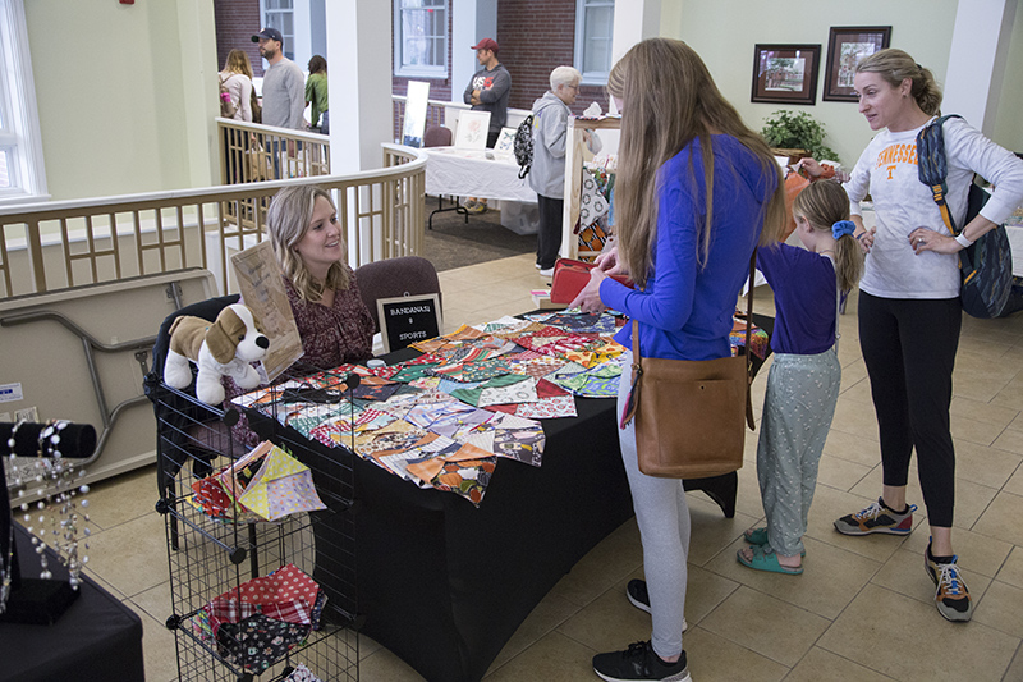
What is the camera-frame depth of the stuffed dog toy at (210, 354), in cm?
177.4
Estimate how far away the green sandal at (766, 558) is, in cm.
282.6
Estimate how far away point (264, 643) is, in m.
1.753
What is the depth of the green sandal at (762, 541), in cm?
292.8
